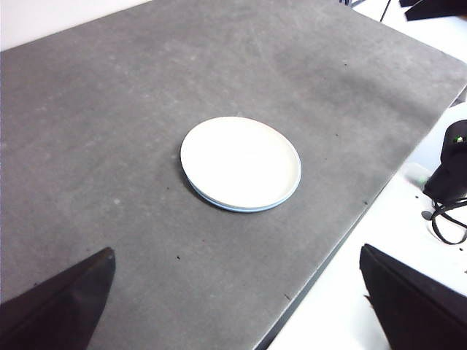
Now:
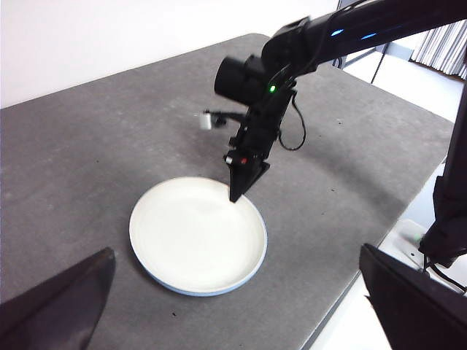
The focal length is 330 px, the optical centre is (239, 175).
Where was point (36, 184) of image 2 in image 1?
[30, 133]
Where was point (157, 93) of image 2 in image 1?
[151, 36]
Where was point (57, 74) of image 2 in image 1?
[43, 17]
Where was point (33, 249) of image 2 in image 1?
[33, 198]
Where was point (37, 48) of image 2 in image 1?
out of view
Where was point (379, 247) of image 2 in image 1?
[382, 190]
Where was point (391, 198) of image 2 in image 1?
[397, 142]
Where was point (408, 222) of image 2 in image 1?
[414, 165]
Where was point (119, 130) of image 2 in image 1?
[113, 76]
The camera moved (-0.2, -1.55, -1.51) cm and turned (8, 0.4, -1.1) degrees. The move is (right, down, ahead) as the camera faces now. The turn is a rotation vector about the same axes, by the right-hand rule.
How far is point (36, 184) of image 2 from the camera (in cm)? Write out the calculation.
Same point in image 1: (30, 133)
Lens distortion: small
Without the rotation = (30, 133) rotated by (-8, -0.4, 1.1) degrees = (29, 175)
Disparity in y = 175 − 184 = -9 px, too small to triangulate
Depth ≈ 60.3 cm
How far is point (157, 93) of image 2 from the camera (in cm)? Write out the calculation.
Same point in image 1: (151, 36)
Lens distortion: small
Without the rotation = (151, 36) rotated by (-8, -0.4, 1.1) degrees = (155, 86)
Disparity in y = 86 − 93 = -7 px, too small to triangulate
Depth ≈ 87.2 cm
